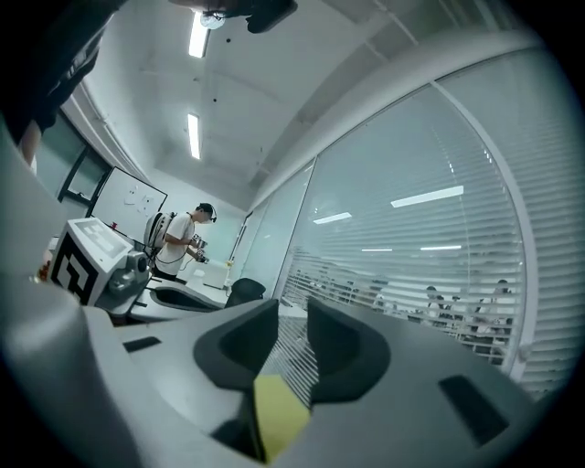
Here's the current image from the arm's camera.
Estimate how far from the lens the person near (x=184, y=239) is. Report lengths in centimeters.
Its depth is about 123.8 cm.
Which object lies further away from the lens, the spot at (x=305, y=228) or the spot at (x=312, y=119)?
The spot at (x=312, y=119) is deeper.
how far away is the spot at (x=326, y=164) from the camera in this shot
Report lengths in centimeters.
About 100.2 cm from the camera.
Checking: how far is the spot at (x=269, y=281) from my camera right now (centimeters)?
It's 99.3 cm away.
